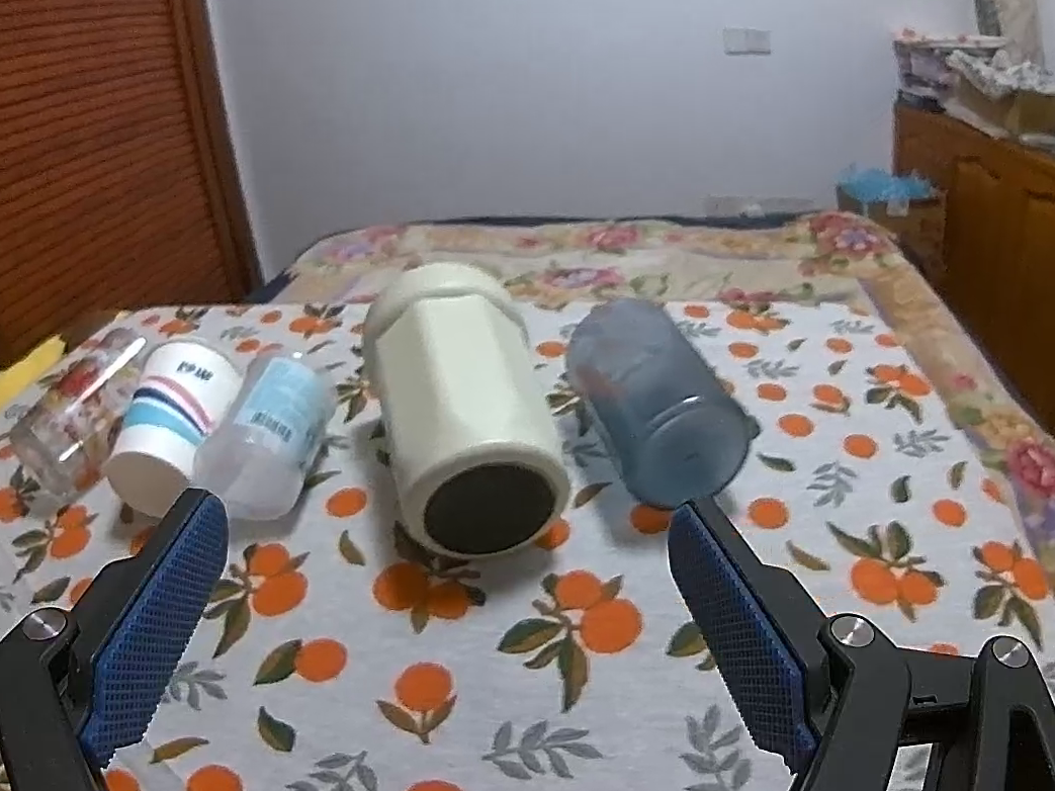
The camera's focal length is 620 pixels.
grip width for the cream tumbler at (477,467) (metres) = 0.067
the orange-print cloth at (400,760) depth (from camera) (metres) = 0.173
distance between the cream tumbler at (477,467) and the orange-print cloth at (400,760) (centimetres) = 11.1
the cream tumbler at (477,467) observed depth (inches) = 8.9
